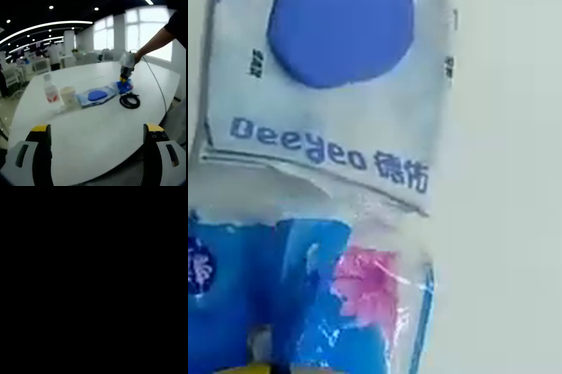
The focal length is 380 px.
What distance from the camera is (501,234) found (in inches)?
8.34

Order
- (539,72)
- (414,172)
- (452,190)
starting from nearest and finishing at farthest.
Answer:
1. (414,172)
2. (452,190)
3. (539,72)

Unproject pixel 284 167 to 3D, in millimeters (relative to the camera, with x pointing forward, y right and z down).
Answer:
(138, -33, -7)

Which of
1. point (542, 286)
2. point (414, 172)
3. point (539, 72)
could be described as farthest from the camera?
point (539, 72)

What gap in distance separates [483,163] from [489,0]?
0.133 meters

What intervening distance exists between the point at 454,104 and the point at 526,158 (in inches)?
2.46

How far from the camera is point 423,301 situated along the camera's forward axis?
18.2cm

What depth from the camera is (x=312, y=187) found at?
0.167 m

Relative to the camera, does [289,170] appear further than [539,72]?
No

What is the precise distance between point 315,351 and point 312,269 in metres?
0.026

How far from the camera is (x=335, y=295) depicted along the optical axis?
11.8cm

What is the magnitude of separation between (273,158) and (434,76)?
0.325 ft

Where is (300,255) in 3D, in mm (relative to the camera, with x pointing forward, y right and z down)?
(121, -24, 22)

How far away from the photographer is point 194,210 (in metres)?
0.143

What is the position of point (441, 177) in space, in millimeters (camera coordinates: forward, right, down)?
(200, 35, -5)

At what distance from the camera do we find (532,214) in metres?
0.227

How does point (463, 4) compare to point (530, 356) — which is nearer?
point (530, 356)

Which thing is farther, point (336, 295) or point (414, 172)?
point (414, 172)

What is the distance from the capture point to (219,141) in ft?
0.431

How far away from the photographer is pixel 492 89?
0.232 meters

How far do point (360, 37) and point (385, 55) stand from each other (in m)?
0.015

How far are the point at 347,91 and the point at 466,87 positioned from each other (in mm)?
85

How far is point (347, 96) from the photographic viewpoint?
174 millimetres
